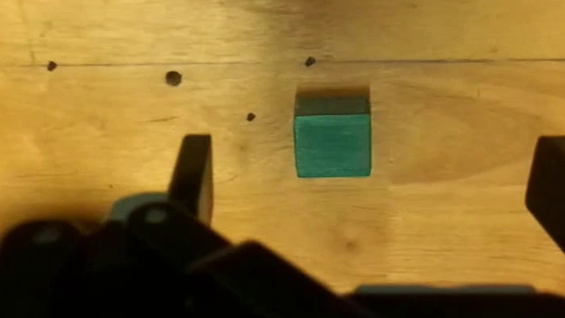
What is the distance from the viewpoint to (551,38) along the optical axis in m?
0.313

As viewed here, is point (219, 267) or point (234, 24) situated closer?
point (219, 267)

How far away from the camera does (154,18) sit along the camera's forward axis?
12.64 inches

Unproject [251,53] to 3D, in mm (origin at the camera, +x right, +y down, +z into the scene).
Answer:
(-17, -59, 327)

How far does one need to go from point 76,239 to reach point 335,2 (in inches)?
9.35

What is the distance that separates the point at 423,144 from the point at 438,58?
5.1 centimetres

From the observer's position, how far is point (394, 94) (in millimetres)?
331

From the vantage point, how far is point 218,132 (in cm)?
34.7

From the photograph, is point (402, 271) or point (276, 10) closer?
point (276, 10)

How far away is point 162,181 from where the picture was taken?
36.1 cm

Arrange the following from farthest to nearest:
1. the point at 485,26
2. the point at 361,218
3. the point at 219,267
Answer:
1. the point at 361,218
2. the point at 485,26
3. the point at 219,267

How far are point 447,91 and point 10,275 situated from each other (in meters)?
0.275

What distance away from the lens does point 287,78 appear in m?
0.332

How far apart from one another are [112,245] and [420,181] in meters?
0.265

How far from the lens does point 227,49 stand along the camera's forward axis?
32.6cm

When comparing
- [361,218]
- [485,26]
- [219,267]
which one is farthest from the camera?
[361,218]

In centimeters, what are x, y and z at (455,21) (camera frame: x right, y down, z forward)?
(9.2, -7.4, 31.3)

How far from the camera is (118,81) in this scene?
1.107 feet

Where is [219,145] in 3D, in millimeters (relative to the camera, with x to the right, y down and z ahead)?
(-38, -8, 351)

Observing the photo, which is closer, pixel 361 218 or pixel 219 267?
pixel 219 267

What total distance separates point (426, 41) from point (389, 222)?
0.372 feet

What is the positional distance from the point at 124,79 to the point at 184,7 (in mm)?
56

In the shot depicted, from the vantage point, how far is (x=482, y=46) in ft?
1.041
